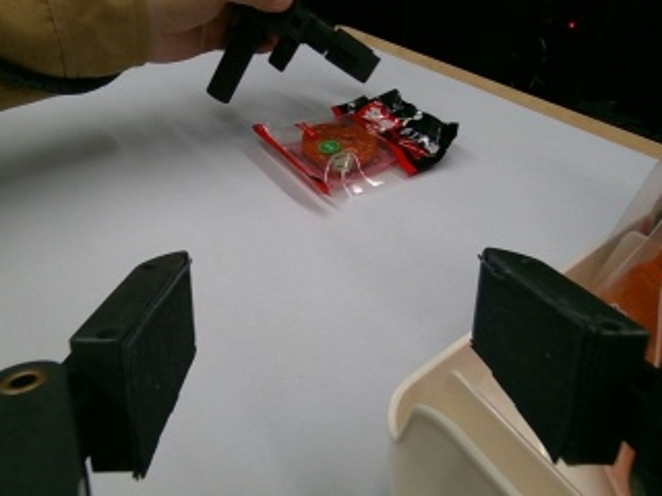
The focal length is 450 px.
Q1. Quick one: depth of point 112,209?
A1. 32.7 cm

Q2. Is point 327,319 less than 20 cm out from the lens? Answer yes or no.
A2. no

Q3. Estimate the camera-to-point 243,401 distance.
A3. 21.8 cm

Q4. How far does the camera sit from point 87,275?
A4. 27.7 cm

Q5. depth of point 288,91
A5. 48.9 cm

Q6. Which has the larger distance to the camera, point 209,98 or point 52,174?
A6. point 209,98

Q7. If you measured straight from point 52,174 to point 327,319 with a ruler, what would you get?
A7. 27.1 cm

